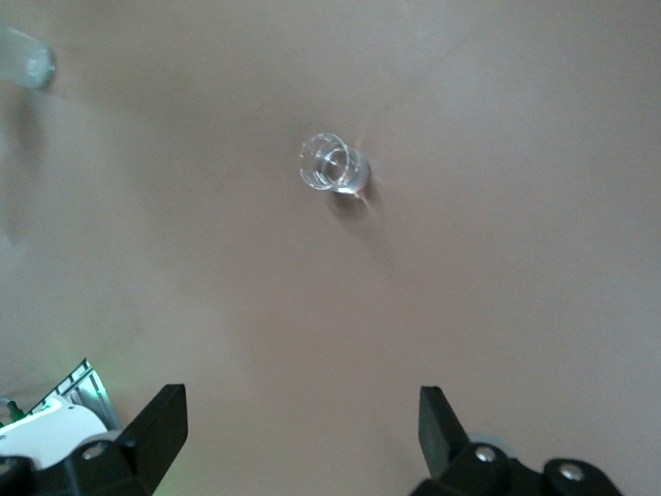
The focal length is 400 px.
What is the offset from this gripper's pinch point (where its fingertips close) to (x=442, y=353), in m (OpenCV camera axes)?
(0.111, 0.036, 0.202)

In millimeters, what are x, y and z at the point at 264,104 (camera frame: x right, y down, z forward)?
(-75, -159, 438)

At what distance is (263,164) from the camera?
44.0 cm

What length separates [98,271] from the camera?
1.811 feet

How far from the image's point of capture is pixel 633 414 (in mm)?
308

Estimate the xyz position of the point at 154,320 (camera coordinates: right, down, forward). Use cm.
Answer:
(-22.9, 9.1, 51.1)

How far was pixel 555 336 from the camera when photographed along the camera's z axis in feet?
1.08

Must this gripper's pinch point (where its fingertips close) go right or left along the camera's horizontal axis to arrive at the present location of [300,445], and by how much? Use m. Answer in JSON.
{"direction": "left", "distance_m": 0.025}

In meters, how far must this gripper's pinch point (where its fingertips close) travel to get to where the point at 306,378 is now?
0.27

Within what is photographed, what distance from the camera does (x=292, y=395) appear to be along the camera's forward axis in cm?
43.1

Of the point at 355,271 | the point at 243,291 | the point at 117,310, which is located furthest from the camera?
the point at 117,310

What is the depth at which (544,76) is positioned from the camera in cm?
32.8

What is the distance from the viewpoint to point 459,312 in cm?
35.9

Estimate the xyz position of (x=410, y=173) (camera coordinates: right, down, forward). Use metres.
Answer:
(0.073, -0.072, 0.375)

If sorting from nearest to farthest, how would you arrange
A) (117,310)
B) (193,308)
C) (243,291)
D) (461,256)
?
(461,256) < (243,291) < (193,308) < (117,310)

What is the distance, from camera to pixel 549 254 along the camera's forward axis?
1.079 ft

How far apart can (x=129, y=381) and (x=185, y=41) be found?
0.44m

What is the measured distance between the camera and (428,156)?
0.37 metres

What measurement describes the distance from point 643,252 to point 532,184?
3.78 inches

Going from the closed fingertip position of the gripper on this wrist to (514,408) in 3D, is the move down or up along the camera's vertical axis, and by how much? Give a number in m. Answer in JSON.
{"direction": "down", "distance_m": 0.077}

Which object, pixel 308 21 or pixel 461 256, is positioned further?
pixel 308 21

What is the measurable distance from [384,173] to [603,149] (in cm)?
17.9

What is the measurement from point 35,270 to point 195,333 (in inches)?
12.83

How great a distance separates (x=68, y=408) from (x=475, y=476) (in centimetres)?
63.2

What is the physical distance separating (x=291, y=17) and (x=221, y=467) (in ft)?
1.70

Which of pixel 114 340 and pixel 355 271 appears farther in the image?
pixel 114 340
